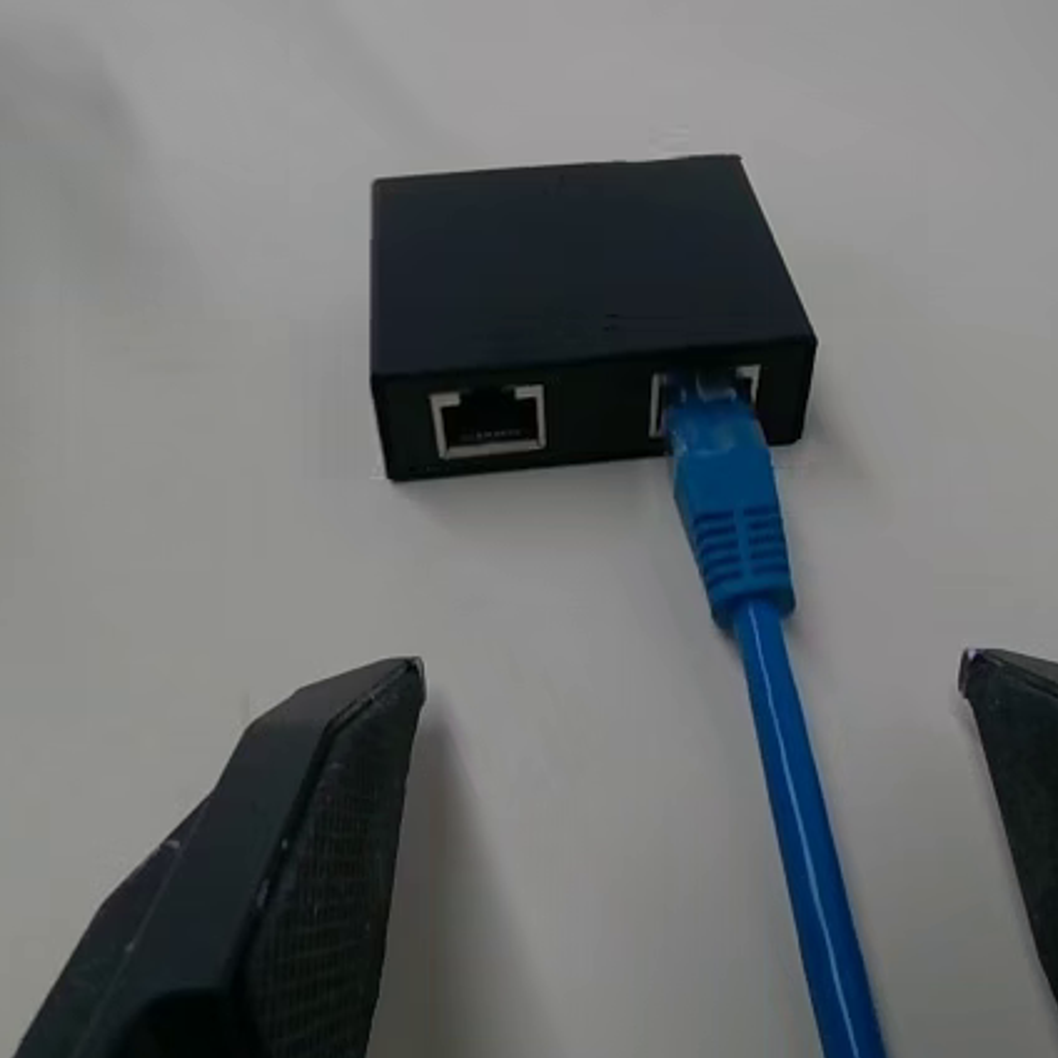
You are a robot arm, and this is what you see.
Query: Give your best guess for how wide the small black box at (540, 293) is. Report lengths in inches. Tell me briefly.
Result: That'd be about 2.3 inches.
